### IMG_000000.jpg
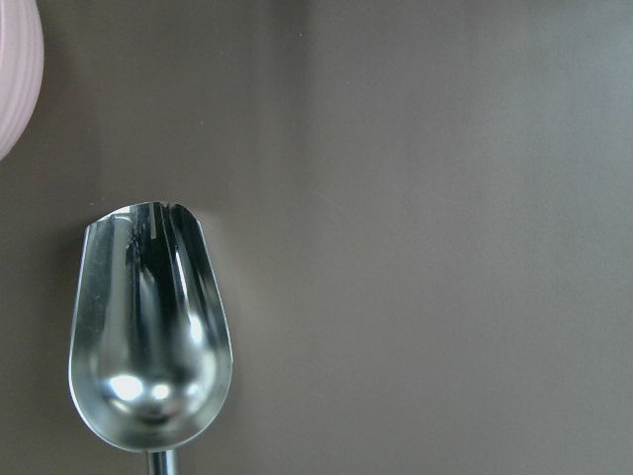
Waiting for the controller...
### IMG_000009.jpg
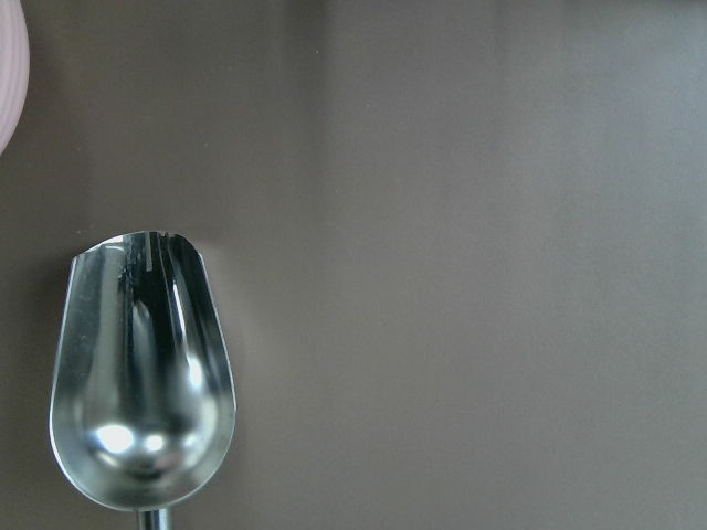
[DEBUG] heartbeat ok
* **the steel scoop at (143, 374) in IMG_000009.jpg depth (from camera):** 11.1 inches
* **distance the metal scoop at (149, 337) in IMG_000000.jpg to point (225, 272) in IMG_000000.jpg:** 2.4 inches
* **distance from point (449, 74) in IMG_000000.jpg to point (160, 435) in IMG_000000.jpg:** 11.3 inches
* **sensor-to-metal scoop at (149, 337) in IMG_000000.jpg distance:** 11.1 inches
